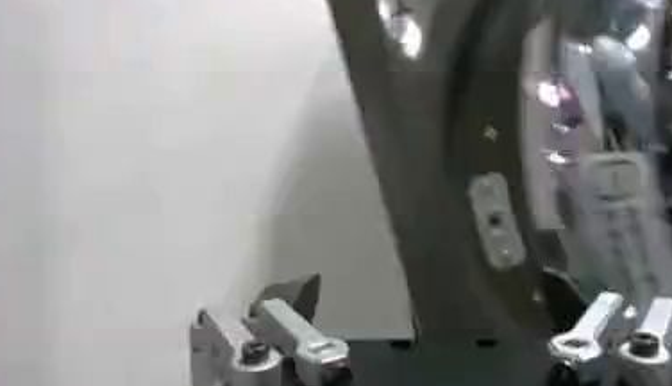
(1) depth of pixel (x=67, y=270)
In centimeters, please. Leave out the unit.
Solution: 138
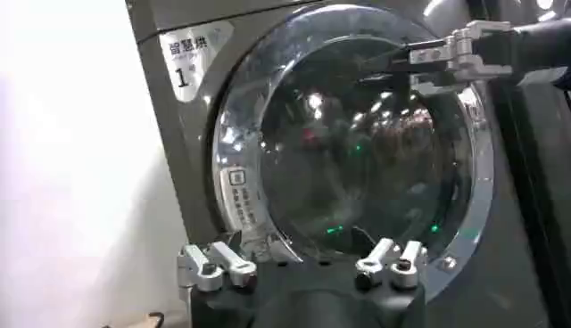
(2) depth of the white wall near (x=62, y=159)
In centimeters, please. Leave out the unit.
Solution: 115
